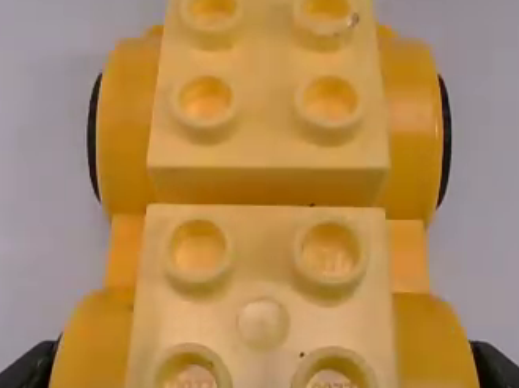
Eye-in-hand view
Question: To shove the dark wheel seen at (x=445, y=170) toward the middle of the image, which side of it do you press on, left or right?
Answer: Right

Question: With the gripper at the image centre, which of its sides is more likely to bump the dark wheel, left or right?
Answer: Right

